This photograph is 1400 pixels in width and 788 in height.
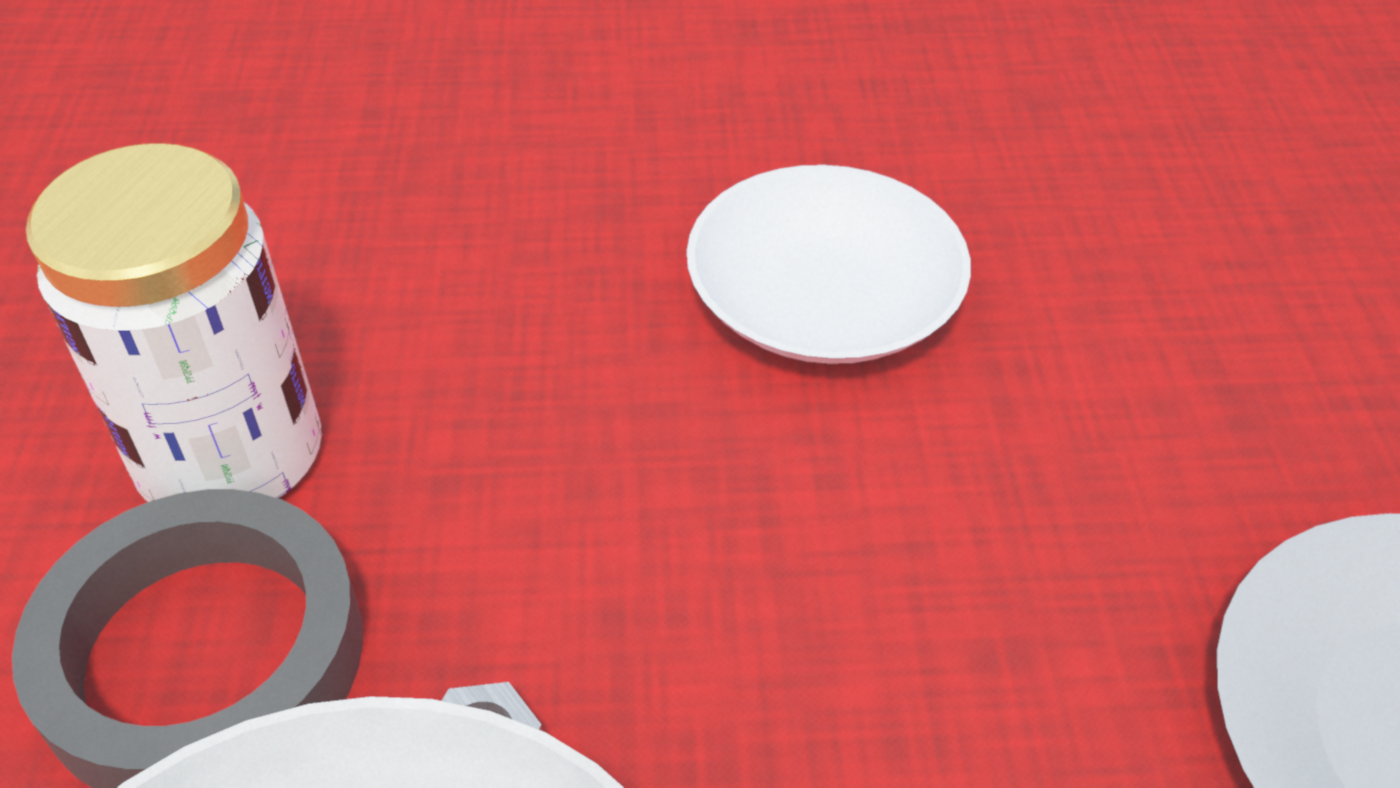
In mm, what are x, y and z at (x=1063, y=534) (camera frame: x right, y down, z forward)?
(130, 50, 490)

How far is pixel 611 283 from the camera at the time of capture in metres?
0.57

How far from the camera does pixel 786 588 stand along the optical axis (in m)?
0.47

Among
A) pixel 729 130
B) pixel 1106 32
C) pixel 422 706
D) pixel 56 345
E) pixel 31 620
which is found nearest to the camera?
pixel 422 706

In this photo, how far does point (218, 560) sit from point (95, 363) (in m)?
0.09

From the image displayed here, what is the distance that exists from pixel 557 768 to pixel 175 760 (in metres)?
0.10

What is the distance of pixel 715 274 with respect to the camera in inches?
22.01

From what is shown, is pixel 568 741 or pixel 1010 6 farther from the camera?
pixel 1010 6

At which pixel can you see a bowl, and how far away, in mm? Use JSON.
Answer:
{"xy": [828, 263], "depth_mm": 578}

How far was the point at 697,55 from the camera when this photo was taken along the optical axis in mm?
684

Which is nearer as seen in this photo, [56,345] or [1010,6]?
[56,345]

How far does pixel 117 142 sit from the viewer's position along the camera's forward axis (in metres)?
0.63

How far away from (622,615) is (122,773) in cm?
16.1

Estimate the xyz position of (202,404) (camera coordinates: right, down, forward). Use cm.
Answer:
(-16.1, 0.3, 44.2)

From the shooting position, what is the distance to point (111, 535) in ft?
1.50

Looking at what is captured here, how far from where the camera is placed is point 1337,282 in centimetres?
57.9

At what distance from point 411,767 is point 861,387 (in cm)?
24.0

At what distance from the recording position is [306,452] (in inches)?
19.46
